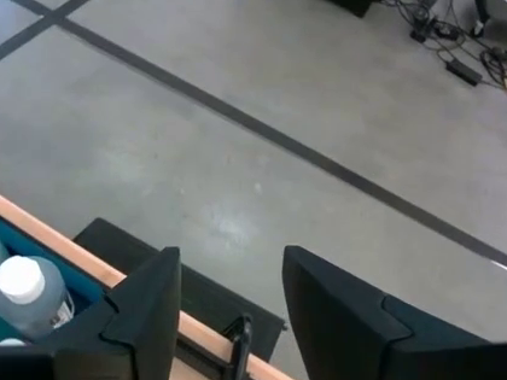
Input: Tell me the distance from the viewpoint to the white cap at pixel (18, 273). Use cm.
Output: 25.8 cm
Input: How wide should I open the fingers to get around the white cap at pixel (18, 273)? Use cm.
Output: 3.3 cm
